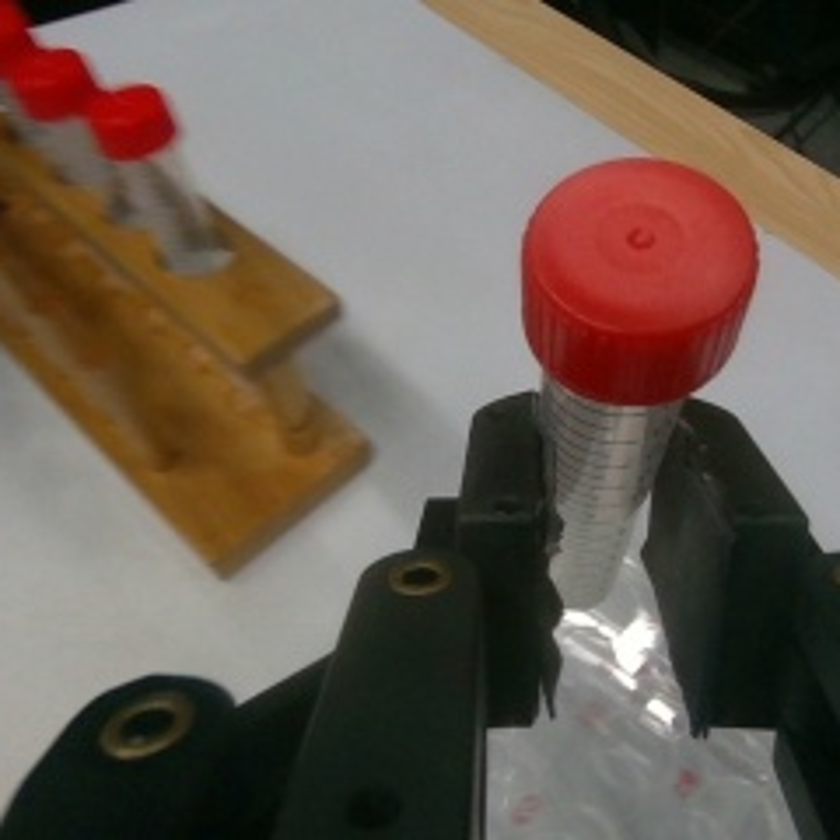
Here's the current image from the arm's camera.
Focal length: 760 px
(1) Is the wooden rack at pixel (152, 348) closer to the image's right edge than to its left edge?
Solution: no
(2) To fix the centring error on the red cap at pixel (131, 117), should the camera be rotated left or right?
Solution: left
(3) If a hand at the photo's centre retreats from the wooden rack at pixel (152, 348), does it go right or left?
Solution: right
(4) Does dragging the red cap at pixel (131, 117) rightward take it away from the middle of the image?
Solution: no
